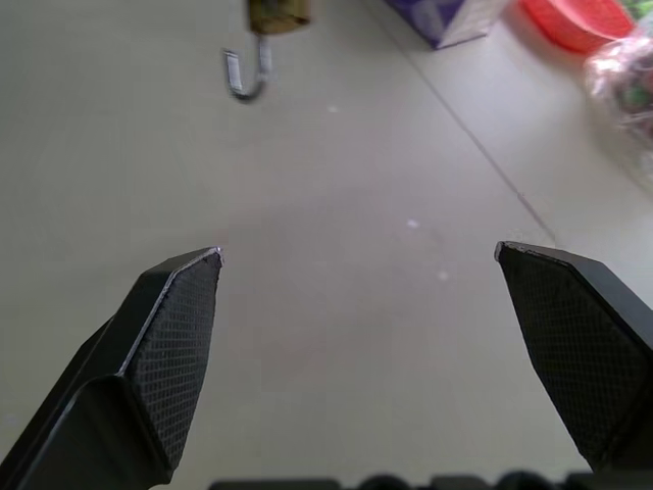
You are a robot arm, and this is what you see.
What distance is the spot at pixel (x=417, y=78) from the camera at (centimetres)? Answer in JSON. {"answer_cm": 34.1}
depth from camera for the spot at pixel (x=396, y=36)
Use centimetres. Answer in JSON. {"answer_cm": 36.1}
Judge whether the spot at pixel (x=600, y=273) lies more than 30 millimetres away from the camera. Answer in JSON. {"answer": true}
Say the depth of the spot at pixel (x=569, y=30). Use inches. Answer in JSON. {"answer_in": 17.0}
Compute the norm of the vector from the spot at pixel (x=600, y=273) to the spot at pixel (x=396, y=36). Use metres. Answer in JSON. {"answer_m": 0.347}
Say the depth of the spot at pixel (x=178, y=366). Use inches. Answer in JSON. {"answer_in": 2.8}
